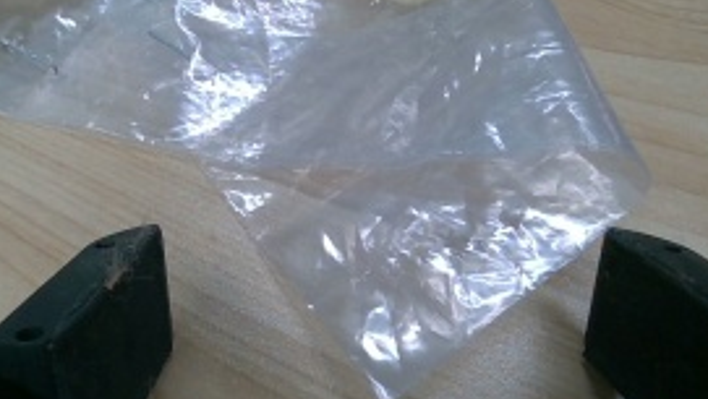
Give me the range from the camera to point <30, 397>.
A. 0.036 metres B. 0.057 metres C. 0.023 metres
B
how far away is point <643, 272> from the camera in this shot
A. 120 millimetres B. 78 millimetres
B
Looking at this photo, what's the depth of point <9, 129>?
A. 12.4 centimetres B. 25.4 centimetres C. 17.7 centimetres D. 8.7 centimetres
A
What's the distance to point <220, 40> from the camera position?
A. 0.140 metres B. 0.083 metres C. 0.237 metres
A
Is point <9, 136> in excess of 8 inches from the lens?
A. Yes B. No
B
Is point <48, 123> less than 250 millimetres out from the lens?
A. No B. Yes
B
